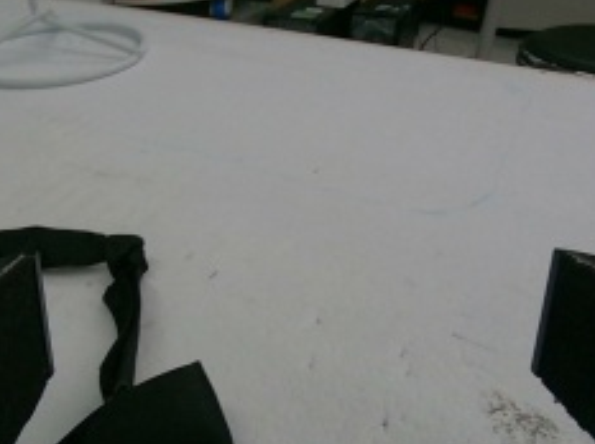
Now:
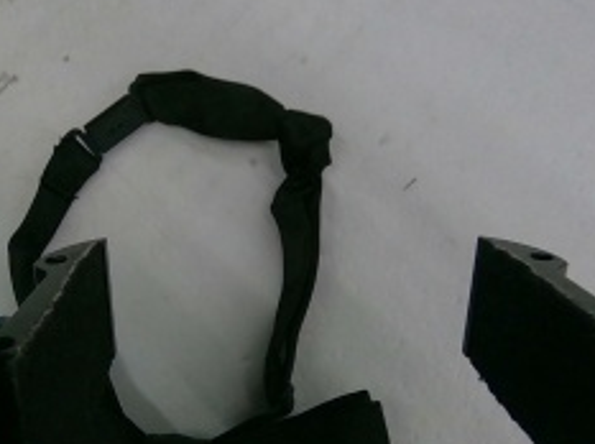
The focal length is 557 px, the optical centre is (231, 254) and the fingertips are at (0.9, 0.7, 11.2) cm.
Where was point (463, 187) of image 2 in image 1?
[253, 270]
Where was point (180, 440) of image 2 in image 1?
out of view
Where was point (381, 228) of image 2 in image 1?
[196, 302]
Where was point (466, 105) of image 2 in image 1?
[243, 231]
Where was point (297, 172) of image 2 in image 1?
[121, 272]
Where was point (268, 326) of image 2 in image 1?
[101, 360]
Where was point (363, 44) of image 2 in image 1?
[165, 214]
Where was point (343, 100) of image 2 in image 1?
[155, 241]
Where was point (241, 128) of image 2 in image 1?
[75, 256]
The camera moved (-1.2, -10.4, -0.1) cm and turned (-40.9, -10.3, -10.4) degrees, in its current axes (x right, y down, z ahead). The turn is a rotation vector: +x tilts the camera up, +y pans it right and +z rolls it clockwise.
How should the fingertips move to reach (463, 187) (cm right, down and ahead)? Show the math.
Same point in image 1: (253, 270)
Lens distortion: small
Without the rotation = (253, 270) rotated by (40.9, 10.3, 10.4) degrees = (422, -189)
Disparity in y = -189 - 187 = -376 px
Pixels from centre = -189 - 254 = -443 px
Depth = (focal length · move down - pixels from centre · move ahead) / disparity = (557 · (-10.4) - (-443) · (-0.1)) / (-376) = (-5792.8 - 44.3) / (-376) = -5837.1 / (-376) = 15.5 cm
Right of the camera = (x - centre x) · depth / focal length = (463 - 231) · 15.5 / 557 = 6.5 cm
Down from the camera = (y - centre y) · depth / focal length = (187 - 254) · 15.5 / 557 = -1.9 cm
Offset = (right, down, depth) - fingertips = (6.5, -1.9, 15.5) - (0.9, 0.7, 11.2) = (5.6, -2.6, 4.3) cm
Between the fingers? no
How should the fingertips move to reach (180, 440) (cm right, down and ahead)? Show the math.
Same point in image 1: out of view, so can't triangulate
Depth by eye ≈ 13.6 cm
Right of the camera = (x - centre x) · depth / focal length = (180 - 231) · 13.6 / 557 = -1.2 cm
Down from the camera = (y - centre y) · depth / focal length = (440 - 254) · 13.6 / 557 = 4.5 cm
Offset = (right, down, depth) - fingertips = (-1.2, 4.5, 13.6) - (0.9, 0.7, 11.2) = (-2.1, 3.8, 2.4) cm
Between the fingers? no
